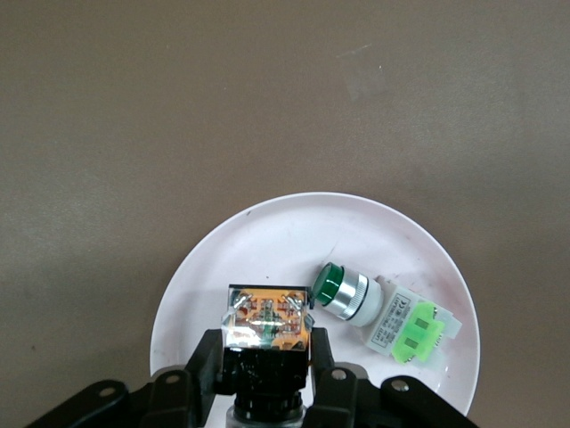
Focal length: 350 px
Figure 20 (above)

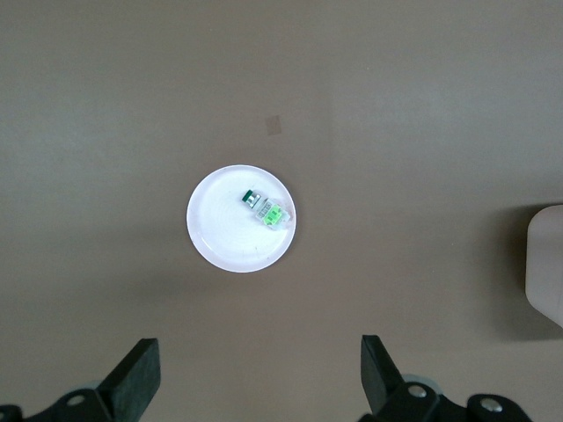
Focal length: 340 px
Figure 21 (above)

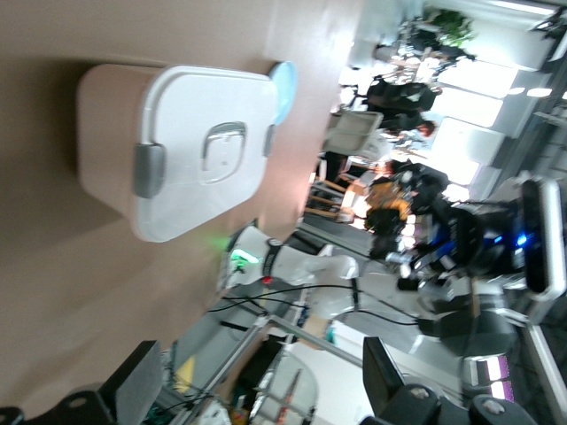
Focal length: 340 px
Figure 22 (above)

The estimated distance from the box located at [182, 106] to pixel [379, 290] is 0.66 m.
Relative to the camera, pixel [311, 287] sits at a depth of 1.03 m.
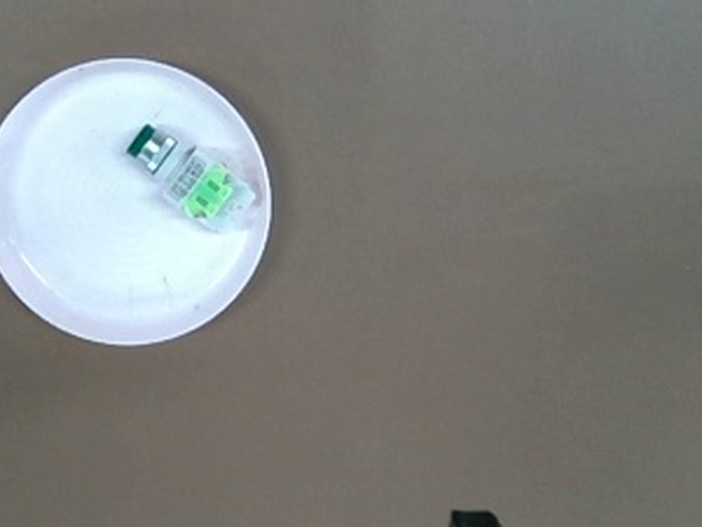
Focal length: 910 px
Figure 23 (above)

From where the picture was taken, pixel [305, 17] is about 0.57 m away.
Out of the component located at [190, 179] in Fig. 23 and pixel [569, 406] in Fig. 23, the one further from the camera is pixel [569, 406] in Fig. 23.
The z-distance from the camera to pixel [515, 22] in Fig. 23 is 0.58 m.
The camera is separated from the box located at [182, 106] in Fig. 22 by 0.41 m.
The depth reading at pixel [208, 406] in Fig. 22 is 1.41 m.
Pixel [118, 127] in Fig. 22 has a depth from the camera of 0.40 m.
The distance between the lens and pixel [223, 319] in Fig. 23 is 0.60 m.
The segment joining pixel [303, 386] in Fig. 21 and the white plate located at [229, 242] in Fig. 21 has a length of 0.31 m.
